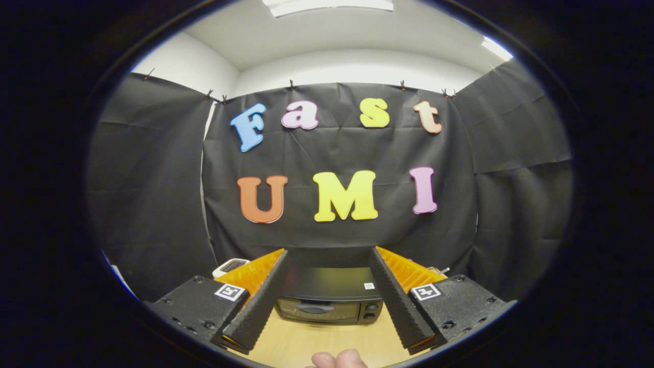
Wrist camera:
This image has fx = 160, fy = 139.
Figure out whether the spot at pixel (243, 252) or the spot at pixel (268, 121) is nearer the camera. The spot at pixel (243, 252)
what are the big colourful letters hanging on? a black cloth backdrop
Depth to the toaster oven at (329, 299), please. ~37.5 centimetres
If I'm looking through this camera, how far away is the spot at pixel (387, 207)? ~89.5 centimetres
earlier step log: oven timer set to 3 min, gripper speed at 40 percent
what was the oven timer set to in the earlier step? 3 min
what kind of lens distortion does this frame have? strong fisheye, dark edges
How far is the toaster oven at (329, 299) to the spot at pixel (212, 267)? ~96.6 centimetres
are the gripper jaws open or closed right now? The gripper jaws are open, with a wide gap between them.
